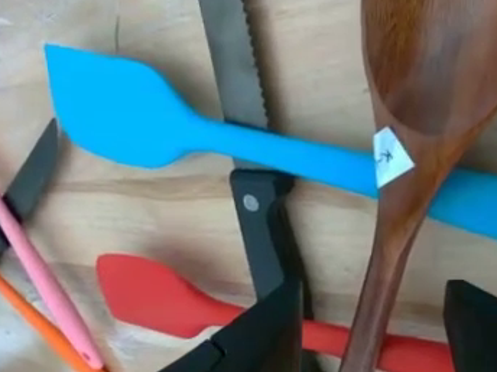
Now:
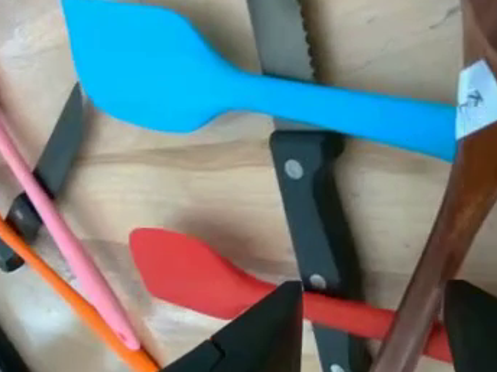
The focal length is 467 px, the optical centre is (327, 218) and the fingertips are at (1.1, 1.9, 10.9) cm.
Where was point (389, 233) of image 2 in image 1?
[333, 258]
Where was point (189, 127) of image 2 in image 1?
[159, 163]
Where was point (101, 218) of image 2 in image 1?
[69, 242]
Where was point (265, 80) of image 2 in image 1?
[226, 127]
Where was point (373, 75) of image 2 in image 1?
[318, 126]
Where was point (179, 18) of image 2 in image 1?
[153, 71]
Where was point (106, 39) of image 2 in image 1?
[85, 84]
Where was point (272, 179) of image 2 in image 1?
[231, 210]
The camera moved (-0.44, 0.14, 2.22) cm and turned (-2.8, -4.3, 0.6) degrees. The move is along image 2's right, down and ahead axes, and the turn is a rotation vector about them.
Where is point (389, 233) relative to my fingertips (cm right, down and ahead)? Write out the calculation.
Same point in image 1: (333, 258)
Lens distortion: small
Corrected for the turn = (333, 258) rotated by (2.8, 4.3, -0.6) degrees = (368, 235)
Shift in x = 368 - 389 = -21 px
Pixels from centre = 368 - 327 = 41 px
Depth = (focal length * move right - pixels from centre * move ahead) / shift = (467 * (-0.44) - 41 * 2.22) / (-21) = (-205.48 - 91.02) / (-21) = -296.5 / (-21) = 14.1 cm
Right of the camera = (x - centre x) * depth / focal length = (389 - 327) * 14.1 / 467 = 1.9 cm
Down from the camera = (y - centre y) * depth / focal length = (233 - 218) * 14.1 / 467 = 0.5 cm
From the fingertips = (right, down, depth) - fingertips = (1.9, 0.5, 14.1) - (1.1, 1.9, 10.9) = (0.8, -1.4, 3.2) cm
Between the fingers? no
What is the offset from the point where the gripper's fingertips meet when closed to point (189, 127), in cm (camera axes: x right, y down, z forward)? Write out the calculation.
Same point in image 1: (159, 163)
Lens distortion: small
Corrected for the turn = (159, 163) rotated by (2.8, 4.3, -0.6) degrees = (196, 143)
Shift in y = 143 - 127 = 16 px
Pixels from centre = 143 - 218 = -75 px
Depth = (focal length * move down - pixels from centre * move ahead) / shift = (467 * 0.14 - (-75) * 2.22) / 16 = (65.38 - (-166.5)) / 16 = 231.88 / 16 = 14.5 cm
Right of the camera = (x - centre x) * depth / focal length = (189 - 327) * 14.5 / 467 = -4.3 cm
Down from the camera = (y - centre y) * depth / focal length = (127 - 218) * 14.5 / 467 = -2.8 cm
From the fingertips = (right, down, depth) - fingertips = (-4.3, -2.8, 14.5) - (1.1, 1.9, 10.9) = (-5.4, -4.7, 3.6) cm
Between the fingers? no
